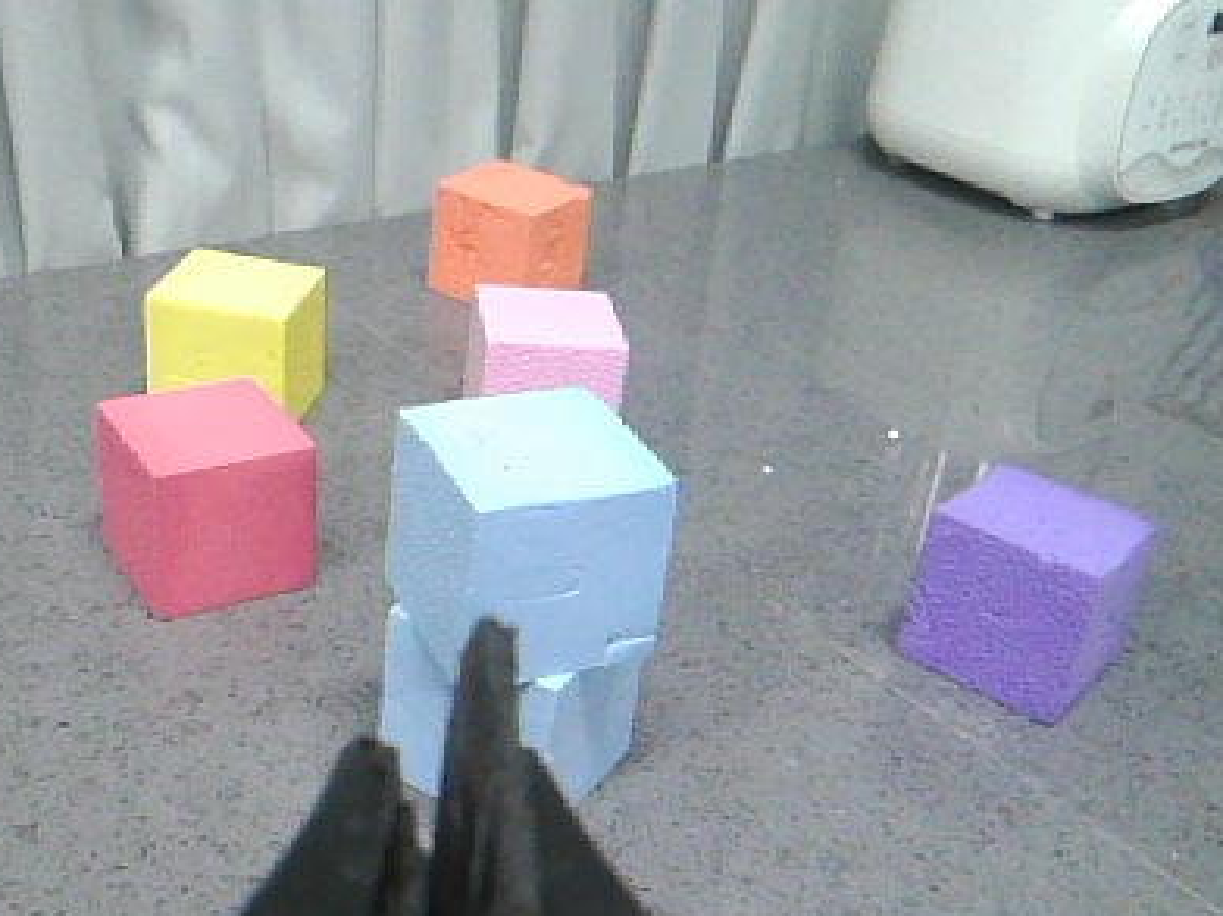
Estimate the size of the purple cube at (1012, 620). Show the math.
Real size ≈ 8.0 cm
Edge pixels: (984, 693), (1064, 486)
Size in the image = √((1064 - 984)² + (693 - 486)²) = 222 px
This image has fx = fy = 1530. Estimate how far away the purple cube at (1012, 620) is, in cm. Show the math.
Distance = focal length × real size / size in the image = 1530 × 8.0 / 222 = 55.1 cm
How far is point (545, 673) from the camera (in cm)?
42.8
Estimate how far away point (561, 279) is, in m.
0.817
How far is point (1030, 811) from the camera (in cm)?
48.8
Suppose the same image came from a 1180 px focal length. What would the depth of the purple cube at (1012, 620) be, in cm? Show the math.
Distance = focal length × real size / size in the image = 1180 × 8.0 / 222 = 42.5 cm
